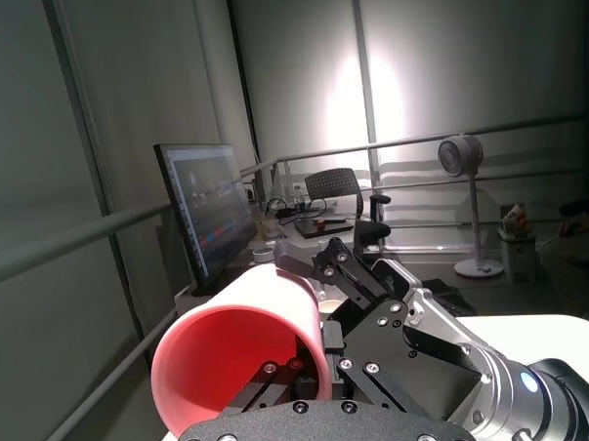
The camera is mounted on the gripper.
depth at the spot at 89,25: 1.3 m
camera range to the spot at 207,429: 0.1 m
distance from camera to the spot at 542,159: 2.6 m
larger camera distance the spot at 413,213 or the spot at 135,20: The spot at 413,213
